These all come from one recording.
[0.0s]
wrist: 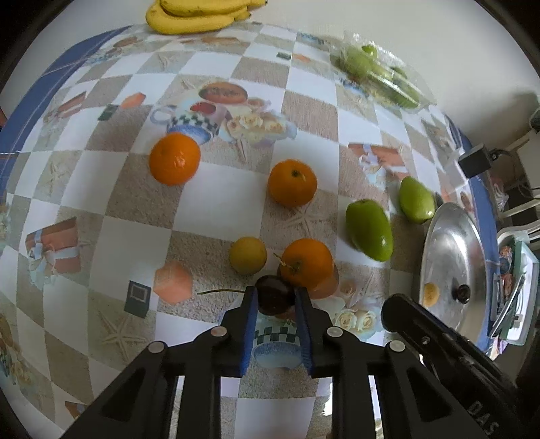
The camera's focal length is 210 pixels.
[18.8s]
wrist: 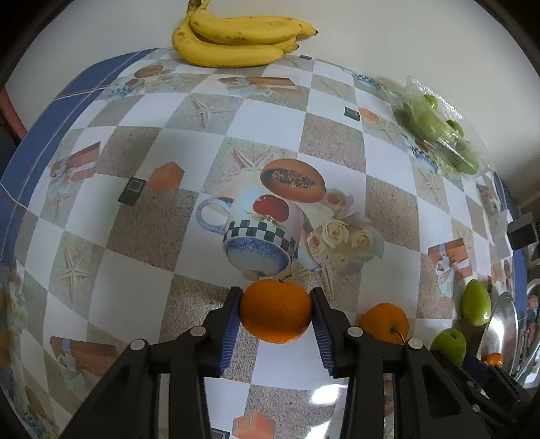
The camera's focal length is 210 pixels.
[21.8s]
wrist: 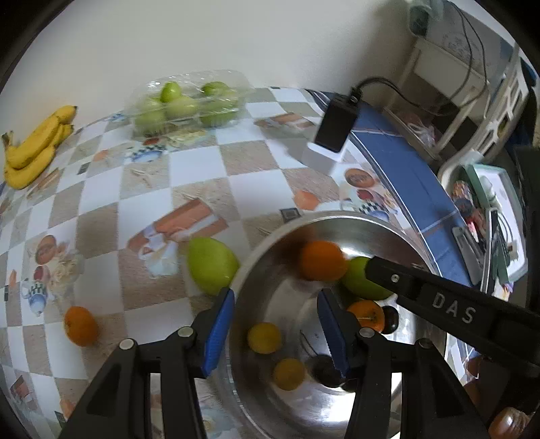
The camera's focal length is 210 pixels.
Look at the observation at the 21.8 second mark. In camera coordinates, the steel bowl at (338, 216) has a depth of 18.5 cm.
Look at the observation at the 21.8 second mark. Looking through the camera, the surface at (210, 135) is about 25.4 cm away.
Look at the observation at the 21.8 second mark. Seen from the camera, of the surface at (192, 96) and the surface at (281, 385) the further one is the surface at (192, 96).
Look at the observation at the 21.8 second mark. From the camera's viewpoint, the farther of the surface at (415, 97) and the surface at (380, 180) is the surface at (415, 97).
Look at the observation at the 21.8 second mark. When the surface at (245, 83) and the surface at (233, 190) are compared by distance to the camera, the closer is the surface at (233, 190).
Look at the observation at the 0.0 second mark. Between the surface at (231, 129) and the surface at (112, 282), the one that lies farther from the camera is the surface at (231, 129).
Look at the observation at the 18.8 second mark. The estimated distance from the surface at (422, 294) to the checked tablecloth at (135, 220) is 24.9 cm.
